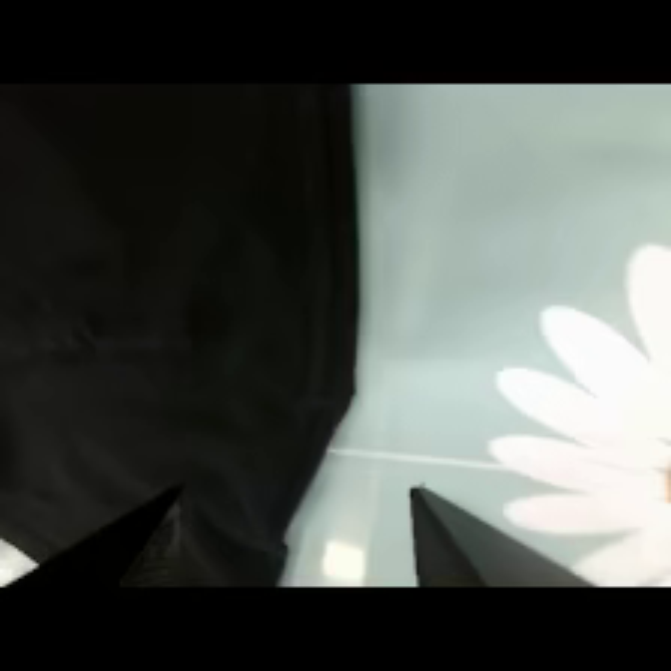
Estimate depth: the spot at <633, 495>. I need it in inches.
~7.5 inches.

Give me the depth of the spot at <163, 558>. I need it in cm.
~17.5 centimeters.

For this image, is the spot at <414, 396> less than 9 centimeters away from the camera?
Nope.

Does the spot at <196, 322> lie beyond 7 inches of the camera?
Yep.

